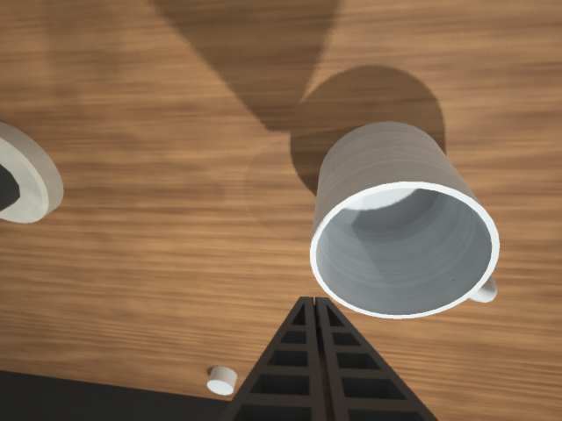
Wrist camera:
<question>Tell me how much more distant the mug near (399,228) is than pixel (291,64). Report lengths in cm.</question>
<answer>4.5</answer>
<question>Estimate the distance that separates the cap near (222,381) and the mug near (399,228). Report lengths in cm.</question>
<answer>29.1</answer>
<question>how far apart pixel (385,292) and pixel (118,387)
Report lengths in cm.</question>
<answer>68.2</answer>
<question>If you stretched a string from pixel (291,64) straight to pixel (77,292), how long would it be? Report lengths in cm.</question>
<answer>34.5</answer>
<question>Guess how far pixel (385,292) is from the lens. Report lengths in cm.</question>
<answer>19.0</answer>
